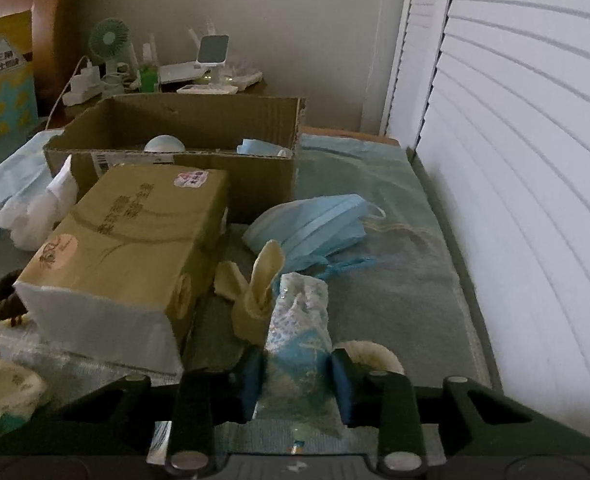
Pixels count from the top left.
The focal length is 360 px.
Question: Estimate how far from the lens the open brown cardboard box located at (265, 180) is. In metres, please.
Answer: 0.27 m, roughly.

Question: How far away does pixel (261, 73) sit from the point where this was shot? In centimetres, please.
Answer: 86 cm from the camera.

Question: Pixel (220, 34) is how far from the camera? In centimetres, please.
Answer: 85 cm.

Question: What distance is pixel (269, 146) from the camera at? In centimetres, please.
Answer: Close to 32 cm.

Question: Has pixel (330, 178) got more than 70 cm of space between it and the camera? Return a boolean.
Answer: False

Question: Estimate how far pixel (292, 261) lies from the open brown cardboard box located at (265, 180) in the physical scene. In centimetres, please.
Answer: Approximately 7 cm.

